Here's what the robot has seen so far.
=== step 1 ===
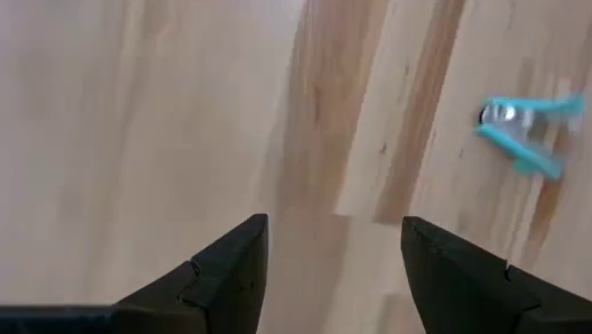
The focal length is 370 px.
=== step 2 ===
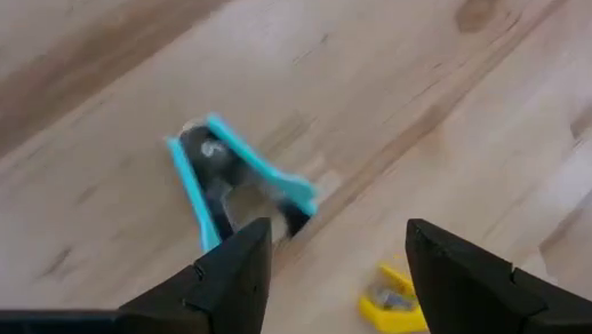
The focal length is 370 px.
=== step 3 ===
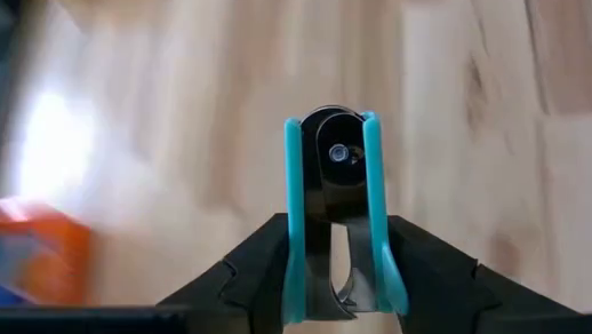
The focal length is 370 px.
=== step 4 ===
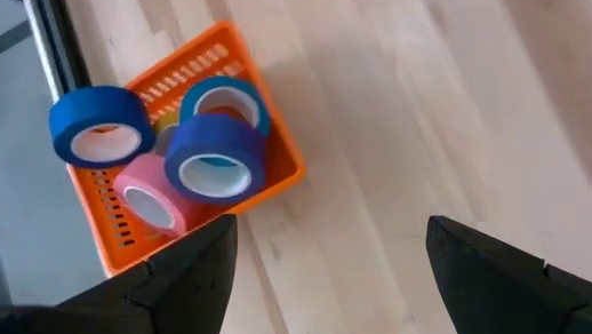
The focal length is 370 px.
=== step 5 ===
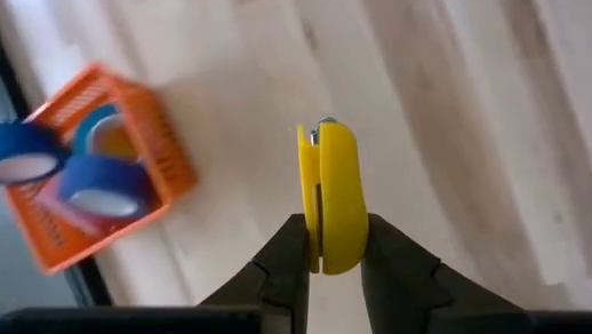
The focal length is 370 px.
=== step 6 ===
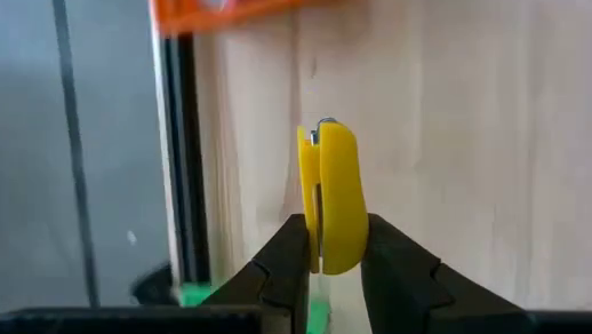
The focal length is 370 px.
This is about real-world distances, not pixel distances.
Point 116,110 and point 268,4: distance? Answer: Point 116,110 and point 268,4 are 146.3 centimeters apart.
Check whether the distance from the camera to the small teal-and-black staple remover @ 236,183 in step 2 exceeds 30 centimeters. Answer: Nope
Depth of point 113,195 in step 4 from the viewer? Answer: From where the picture was taken, point 113,195 in step 4 is about 27.3 centimeters away.
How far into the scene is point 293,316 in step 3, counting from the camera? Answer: Looking through the camera, point 293,316 in step 3 is about 8.7 centimeters away.
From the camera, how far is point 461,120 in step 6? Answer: Point 461,120 in step 6 sits 24.0 centimeters from the camera.
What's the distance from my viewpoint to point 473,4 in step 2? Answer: Point 473,4 in step 2 has a depth from the camera of 17.9 centimeters.
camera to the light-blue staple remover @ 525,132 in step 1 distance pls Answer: The distance from the camera to the light-blue staple remover @ 525,132 in step 1 is 21.9 centimeters.
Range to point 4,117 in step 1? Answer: Point 4,117 in step 1 appears at a camera distance of 16.0 centimeters.
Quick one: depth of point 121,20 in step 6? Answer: The camera is separated from point 121,20 in step 6 by 143.2 centimeters.
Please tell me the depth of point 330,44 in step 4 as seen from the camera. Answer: Relative to the camera, point 330,44 in step 4 sits at a depth of 27.5 centimeters.
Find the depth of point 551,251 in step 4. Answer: Point 551,251 in step 4 lies at roughly 22.8 centimeters from the camera.
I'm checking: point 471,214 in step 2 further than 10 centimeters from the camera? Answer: Yep
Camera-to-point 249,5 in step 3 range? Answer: The range from the camera to point 249,5 in step 3 is 34.2 centimeters.
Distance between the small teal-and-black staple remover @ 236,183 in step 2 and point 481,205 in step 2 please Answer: The segment joining the small teal-and-black staple remover @ 236,183 in step 2 and point 481,205 in step 2 has a length of 14.8 centimeters.
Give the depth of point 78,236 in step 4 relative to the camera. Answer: From the lens, point 78,236 in step 4 is about 135.3 centimeters away.
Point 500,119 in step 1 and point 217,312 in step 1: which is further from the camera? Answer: Between point 500,119 in step 1 and point 217,312 in step 1, the one lying at greater depth is point 500,119 in step 1.
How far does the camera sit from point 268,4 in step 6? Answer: The distance from the camera to point 268,4 in step 6 is 23.0 centimeters.
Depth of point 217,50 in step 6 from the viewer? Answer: Point 217,50 in step 6 sits 30.5 centimeters from the camera.
